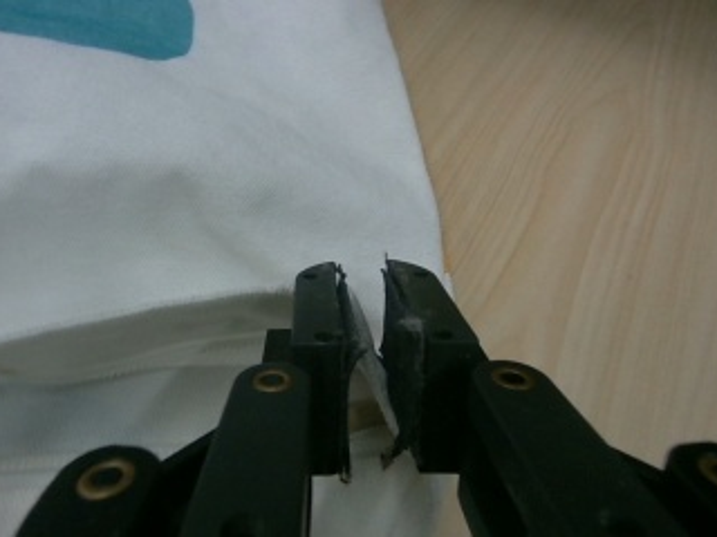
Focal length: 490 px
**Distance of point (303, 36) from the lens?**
About 206 millimetres.

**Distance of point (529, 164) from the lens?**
About 188 millimetres.

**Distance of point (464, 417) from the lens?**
About 80 millimetres.

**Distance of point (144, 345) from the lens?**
About 113 millimetres.

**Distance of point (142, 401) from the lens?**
About 106 millimetres.

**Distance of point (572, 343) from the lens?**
About 149 millimetres.

